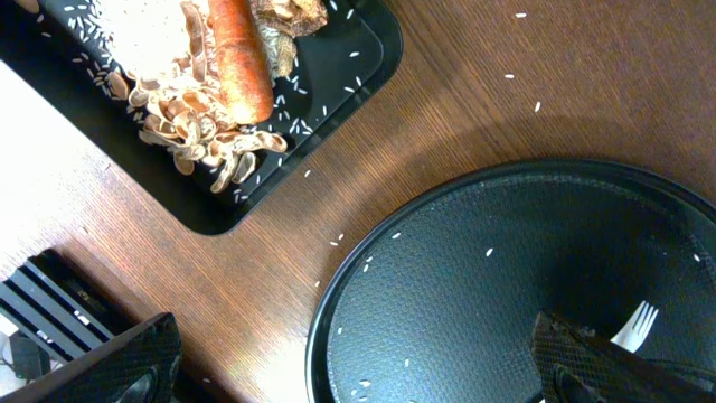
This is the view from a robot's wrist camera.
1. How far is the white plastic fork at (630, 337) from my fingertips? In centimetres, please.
30.9 cm
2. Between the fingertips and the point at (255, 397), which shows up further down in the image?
the point at (255, 397)
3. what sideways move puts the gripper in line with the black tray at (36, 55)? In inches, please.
left by 8.8 in
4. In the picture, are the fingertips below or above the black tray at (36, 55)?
below
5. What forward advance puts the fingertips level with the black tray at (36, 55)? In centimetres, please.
19.8 cm
